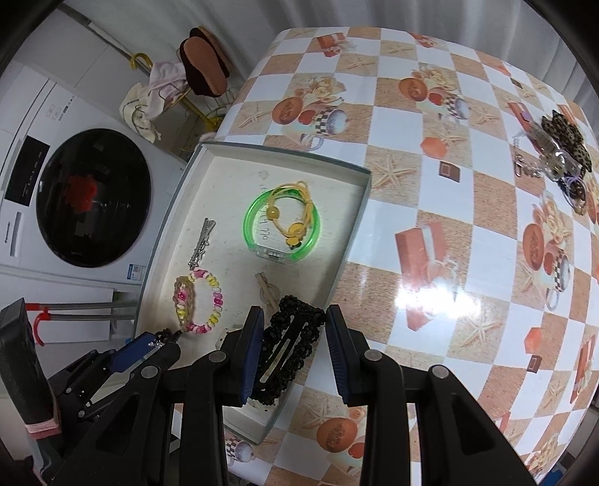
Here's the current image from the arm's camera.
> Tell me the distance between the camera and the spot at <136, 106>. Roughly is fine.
527 millimeters
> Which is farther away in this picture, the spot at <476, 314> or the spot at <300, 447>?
The spot at <300, 447>
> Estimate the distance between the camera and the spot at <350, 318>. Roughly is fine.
208 millimeters
